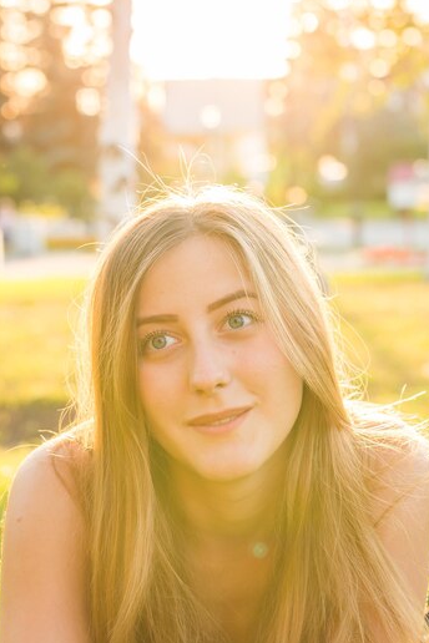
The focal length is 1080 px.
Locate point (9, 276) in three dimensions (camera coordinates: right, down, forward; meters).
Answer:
(-4.24, -0.94, 22.35)

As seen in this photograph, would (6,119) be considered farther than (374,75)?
Yes

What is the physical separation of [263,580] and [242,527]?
6.1 inches

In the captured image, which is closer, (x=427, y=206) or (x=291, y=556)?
(x=291, y=556)

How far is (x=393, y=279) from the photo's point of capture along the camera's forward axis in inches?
737

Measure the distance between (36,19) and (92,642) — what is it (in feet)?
146

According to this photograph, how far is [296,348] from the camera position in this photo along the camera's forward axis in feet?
8.04

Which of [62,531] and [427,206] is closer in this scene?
[62,531]

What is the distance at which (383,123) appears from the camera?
47475 millimetres

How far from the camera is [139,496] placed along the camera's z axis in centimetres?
256

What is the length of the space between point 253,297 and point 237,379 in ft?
0.67

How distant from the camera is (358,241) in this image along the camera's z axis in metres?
32.7

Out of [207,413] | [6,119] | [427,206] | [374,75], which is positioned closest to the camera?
[207,413]

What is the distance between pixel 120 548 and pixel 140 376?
43 cm

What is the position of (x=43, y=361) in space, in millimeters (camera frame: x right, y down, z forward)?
(-1610, 381, 10157)

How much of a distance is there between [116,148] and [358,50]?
9.40 ft

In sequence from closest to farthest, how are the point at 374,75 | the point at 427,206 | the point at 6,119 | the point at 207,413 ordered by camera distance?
the point at 207,413
the point at 374,75
the point at 427,206
the point at 6,119

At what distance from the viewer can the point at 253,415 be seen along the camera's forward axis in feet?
7.84

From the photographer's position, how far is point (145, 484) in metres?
2.57

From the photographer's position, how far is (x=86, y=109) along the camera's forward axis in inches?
1730

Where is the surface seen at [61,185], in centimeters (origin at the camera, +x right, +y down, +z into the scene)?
(-591, -528, 4185)

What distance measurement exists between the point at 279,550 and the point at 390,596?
35 cm

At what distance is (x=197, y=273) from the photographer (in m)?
2.46
